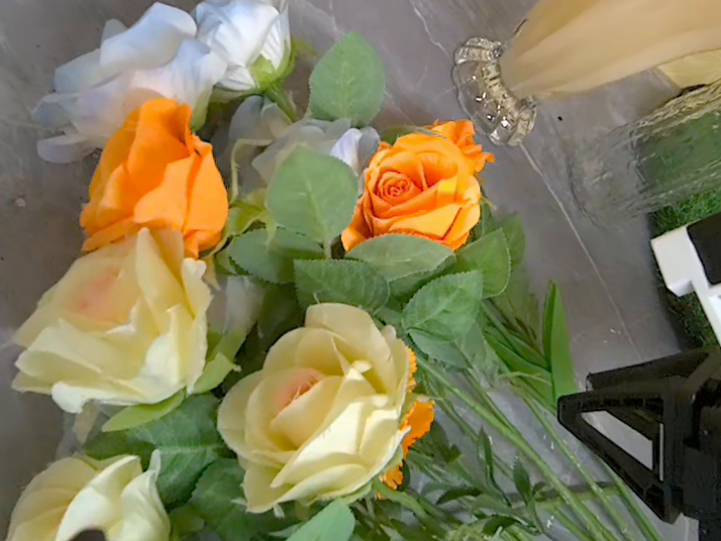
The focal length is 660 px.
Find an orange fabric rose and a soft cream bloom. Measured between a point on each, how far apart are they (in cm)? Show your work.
Orange fabric rose: at (156, 183), depth: about 27.2 cm
Soft cream bloom: at (315, 415), depth: about 25.9 cm
Difference across the image: about 10.8 cm
Depth difference = 27.2 - 25.9 = 1.3 cm
Distance = sqrt(difference across the image^2 + depth difference^2) = sqrt(10.8^2 + 1.3^2) = 10.9 cm
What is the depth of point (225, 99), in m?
0.351
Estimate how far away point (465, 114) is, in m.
0.548
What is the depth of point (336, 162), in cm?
29.9
